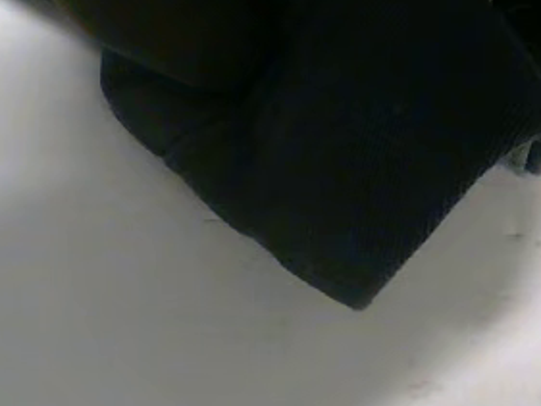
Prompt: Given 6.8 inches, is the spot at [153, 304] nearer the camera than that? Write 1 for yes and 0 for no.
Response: 1

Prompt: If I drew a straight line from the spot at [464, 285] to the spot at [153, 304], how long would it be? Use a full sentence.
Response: Between the spot at [464, 285] and the spot at [153, 304], the distance is 2.3 inches.

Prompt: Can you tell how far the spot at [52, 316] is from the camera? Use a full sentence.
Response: The spot at [52, 316] is at a depth of 4.4 inches.

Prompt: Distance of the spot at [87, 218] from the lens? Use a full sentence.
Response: The spot at [87, 218] sits 4.7 inches from the camera.

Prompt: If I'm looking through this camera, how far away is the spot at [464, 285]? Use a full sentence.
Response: The camera sees the spot at [464, 285] at a depth of 5.6 inches.

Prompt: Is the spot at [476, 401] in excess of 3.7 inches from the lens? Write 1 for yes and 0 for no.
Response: 1

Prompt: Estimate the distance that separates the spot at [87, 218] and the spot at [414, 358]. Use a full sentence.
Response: The distance separating the spot at [87, 218] and the spot at [414, 358] is roughly 2.3 inches.

